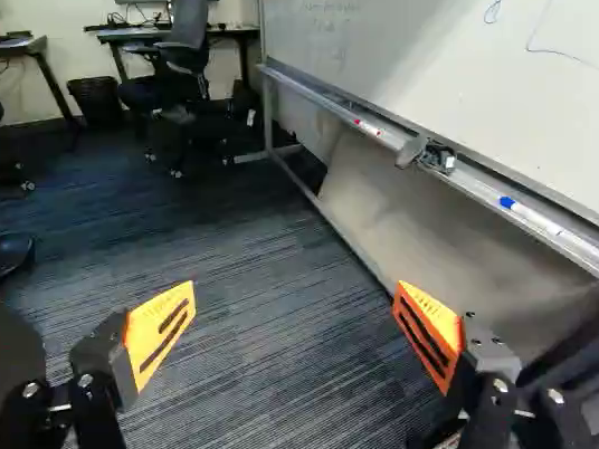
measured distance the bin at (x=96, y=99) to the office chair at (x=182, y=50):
1318 mm
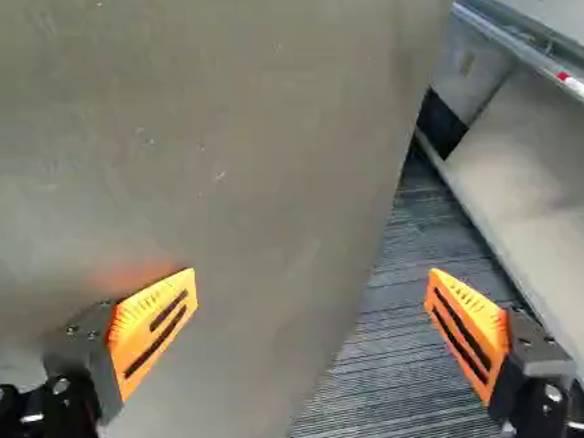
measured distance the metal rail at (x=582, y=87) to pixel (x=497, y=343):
814 mm
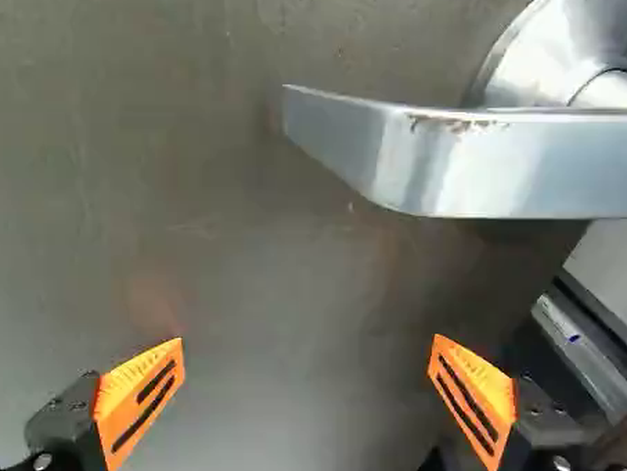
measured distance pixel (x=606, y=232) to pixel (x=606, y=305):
109 mm
